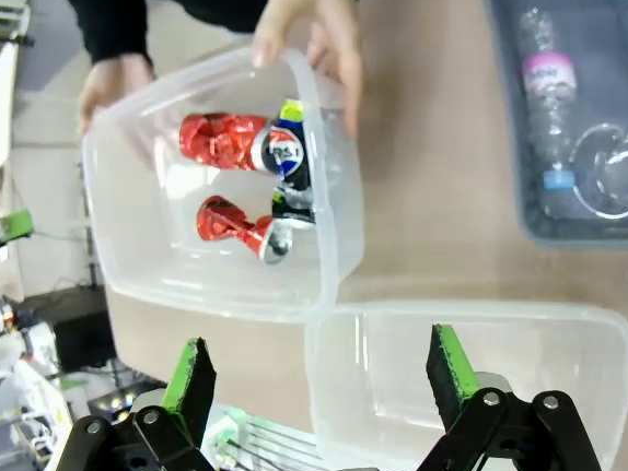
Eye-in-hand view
Tell me the distance from the camera to the point at (365, 393).
=> ~49.2 centimetres.
Give a pixel on the held basket, and its distance along the optical axis in cm.
=> (155, 251), 47.8 centimetres
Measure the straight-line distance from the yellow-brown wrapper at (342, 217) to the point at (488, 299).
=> Not visible.
Depth reading at the empty basket at (527, 350)?
=> ~37.5 centimetres.
